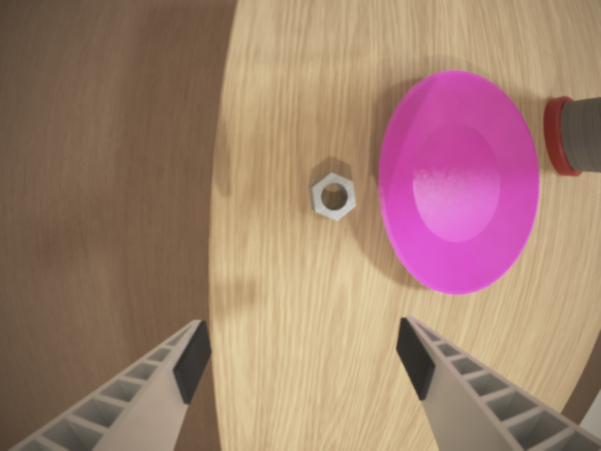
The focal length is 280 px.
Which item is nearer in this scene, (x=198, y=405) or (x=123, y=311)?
(x=123, y=311)

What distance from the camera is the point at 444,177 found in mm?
189

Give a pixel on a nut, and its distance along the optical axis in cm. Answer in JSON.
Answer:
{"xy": [345, 199], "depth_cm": 17.6}

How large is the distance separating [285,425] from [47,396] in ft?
4.908

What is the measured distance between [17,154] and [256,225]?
1156mm

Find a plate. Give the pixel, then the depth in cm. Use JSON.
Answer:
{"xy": [458, 182], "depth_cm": 19.2}

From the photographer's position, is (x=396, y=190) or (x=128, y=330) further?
(x=128, y=330)

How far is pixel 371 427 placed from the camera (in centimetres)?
22.4

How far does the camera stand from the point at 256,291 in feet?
0.608

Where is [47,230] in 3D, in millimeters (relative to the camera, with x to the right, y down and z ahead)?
(-891, 16, 721)

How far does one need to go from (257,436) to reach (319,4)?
35.7 centimetres

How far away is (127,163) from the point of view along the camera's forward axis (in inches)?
29.29

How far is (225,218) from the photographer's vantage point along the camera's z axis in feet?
0.574

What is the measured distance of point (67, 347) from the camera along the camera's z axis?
788 mm

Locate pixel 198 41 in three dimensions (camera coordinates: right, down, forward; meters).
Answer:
(-0.319, -0.574, 0.717)

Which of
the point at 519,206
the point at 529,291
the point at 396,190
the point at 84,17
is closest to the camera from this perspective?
the point at 396,190

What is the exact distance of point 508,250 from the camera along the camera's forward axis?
19.3 cm

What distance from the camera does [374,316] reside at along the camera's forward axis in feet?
0.663

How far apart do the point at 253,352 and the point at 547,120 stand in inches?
13.83
